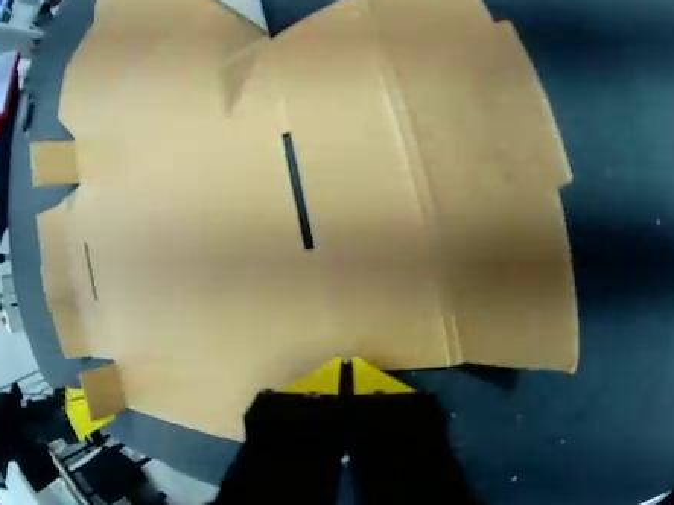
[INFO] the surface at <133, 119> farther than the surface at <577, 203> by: 7.4 centimeters.
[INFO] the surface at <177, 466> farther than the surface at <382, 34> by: 8.9 centimeters.
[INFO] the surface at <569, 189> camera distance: 7.8 centimeters.
